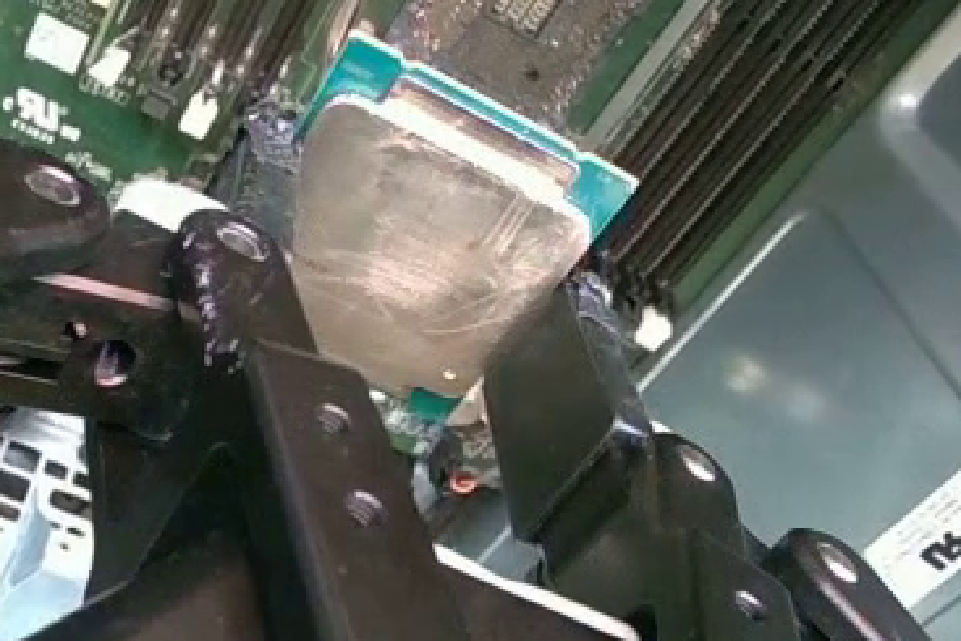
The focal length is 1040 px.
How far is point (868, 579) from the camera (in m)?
0.112
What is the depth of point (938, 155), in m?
0.237
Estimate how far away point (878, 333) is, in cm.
23.0
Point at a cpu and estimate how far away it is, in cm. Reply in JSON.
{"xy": [430, 213], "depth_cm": 14.2}
